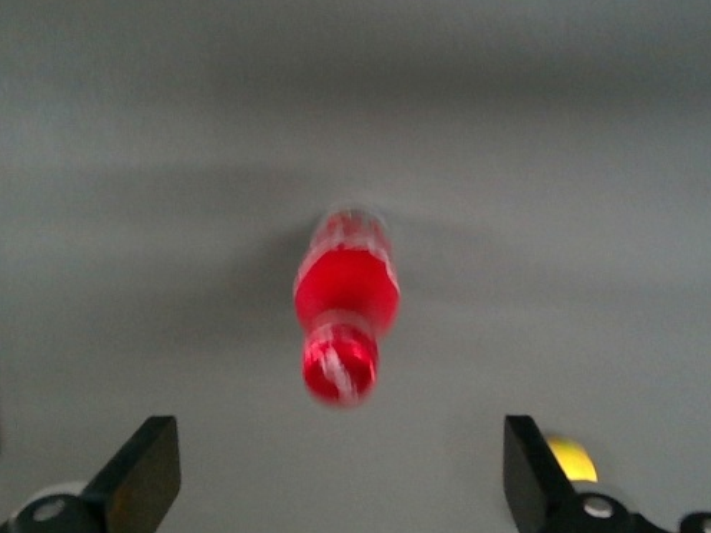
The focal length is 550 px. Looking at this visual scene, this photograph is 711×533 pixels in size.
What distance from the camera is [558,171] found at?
0.359 meters

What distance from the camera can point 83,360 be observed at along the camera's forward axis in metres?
0.395

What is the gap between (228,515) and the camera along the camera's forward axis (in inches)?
16.89

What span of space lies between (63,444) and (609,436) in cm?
40.2

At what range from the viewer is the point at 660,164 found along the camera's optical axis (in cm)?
35.7

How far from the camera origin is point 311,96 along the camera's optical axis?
0.347 metres

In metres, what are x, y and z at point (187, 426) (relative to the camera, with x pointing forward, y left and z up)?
(0.409, 0.122, -0.116)

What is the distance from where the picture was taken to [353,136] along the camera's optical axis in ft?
1.161

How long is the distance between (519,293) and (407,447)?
141mm

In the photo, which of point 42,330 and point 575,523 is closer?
point 575,523

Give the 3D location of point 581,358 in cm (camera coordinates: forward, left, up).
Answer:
(39.5, -16.2, -6.6)

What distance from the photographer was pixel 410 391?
1.318 ft

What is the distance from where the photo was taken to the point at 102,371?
15.65 inches

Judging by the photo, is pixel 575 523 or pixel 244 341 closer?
pixel 575 523

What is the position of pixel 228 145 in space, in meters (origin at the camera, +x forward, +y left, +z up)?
(0.355, 0.082, 0.079)

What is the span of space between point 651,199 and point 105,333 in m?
0.385

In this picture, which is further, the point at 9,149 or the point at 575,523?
the point at 9,149

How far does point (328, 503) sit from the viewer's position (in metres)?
0.426

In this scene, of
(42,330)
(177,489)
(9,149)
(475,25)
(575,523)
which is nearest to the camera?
(575,523)

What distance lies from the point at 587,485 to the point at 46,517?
0.388 metres

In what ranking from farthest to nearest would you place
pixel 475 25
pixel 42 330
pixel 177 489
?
pixel 42 330
pixel 475 25
pixel 177 489

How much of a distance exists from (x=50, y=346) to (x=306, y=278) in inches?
9.71

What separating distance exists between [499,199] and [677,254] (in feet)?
0.432
